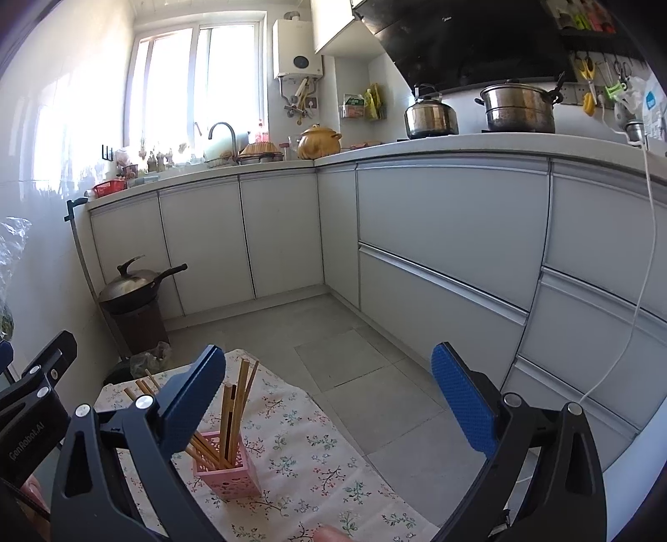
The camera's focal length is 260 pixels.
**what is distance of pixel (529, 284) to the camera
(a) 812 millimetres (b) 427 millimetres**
b

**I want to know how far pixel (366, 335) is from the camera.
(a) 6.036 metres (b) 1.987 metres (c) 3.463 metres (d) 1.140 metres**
d

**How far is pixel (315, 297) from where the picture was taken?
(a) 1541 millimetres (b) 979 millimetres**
a

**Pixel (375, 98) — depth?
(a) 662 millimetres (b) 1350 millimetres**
b

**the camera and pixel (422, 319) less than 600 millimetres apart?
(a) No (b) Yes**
a

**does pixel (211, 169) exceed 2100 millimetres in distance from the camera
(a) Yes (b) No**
b

